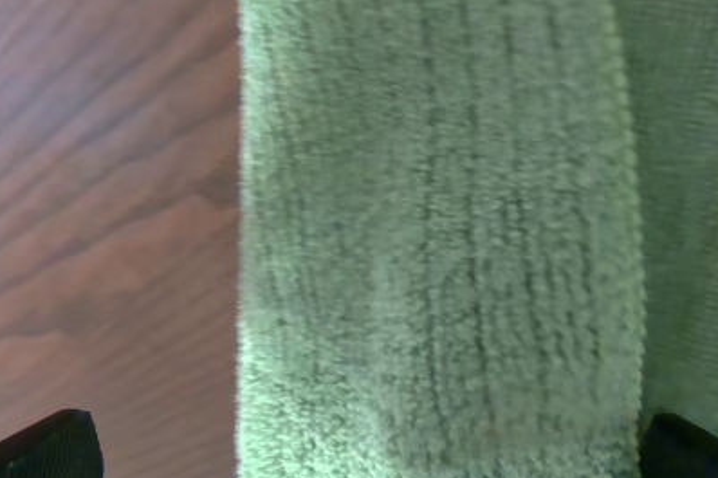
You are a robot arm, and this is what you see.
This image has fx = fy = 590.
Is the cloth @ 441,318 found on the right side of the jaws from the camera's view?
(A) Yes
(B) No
(A)
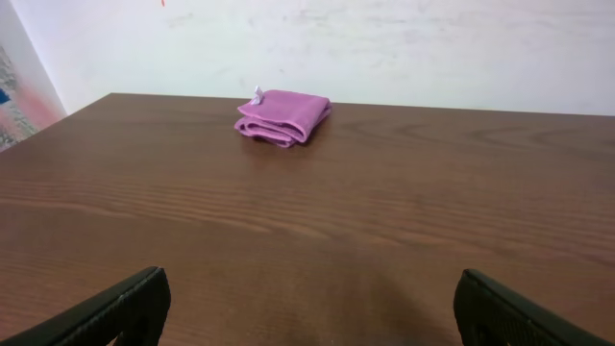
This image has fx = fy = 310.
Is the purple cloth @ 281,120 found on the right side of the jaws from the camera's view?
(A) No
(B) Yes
(A)
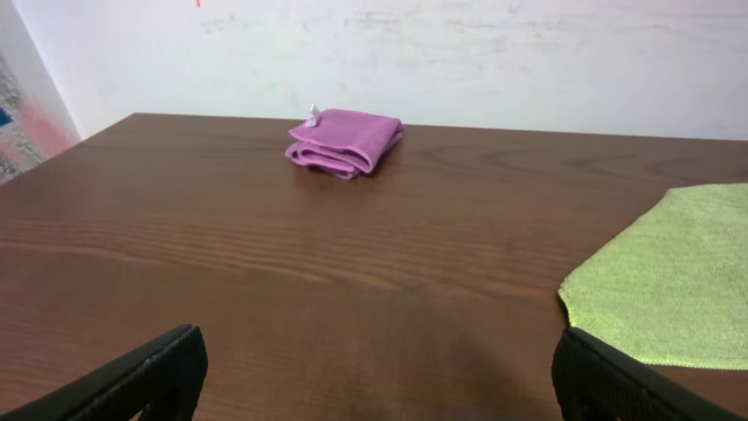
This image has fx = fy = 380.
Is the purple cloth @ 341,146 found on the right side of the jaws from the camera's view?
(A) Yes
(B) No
(B)
